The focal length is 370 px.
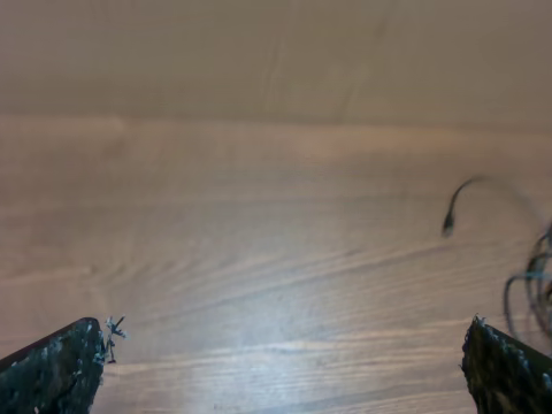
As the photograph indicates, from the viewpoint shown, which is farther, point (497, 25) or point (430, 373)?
point (497, 25)

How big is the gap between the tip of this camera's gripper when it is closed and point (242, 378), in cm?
39.7

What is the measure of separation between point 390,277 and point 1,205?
544 mm

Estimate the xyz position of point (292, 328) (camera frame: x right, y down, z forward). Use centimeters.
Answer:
(2.2, 15.9, 49.0)

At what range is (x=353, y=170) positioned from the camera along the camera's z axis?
638 millimetres

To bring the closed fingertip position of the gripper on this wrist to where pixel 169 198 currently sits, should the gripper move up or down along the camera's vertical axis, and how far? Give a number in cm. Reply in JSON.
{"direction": "up", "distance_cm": 4.6}

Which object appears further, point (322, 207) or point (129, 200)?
point (322, 207)

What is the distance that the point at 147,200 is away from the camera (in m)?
0.54

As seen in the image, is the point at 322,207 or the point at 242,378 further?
the point at 322,207

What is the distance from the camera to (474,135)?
2.442ft

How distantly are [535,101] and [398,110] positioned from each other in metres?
0.29

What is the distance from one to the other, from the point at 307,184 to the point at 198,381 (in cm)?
32.6

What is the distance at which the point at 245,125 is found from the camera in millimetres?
641

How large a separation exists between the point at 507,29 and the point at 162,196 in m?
0.58

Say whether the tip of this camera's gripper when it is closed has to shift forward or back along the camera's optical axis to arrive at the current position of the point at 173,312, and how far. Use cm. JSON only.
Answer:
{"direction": "forward", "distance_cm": 37.7}

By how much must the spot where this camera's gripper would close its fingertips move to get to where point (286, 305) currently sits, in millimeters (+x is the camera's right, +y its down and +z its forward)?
(13, 99, 409)

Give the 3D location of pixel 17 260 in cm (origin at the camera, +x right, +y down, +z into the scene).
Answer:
(-31.9, 6.6, 46.9)

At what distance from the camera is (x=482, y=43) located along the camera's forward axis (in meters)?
0.57

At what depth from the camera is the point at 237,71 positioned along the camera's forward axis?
1.846 ft

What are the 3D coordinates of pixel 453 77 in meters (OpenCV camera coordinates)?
(0.306, -0.223, 0.630)

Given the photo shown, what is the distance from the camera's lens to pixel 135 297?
47.2 centimetres

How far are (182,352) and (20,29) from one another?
44.0 cm

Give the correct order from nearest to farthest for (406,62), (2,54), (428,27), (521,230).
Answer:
(2,54), (428,27), (406,62), (521,230)

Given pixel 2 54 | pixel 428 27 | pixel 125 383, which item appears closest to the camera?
pixel 125 383

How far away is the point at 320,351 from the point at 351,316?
0.07 m

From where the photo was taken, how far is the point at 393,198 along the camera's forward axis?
2.054 feet

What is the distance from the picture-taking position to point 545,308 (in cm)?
57.7
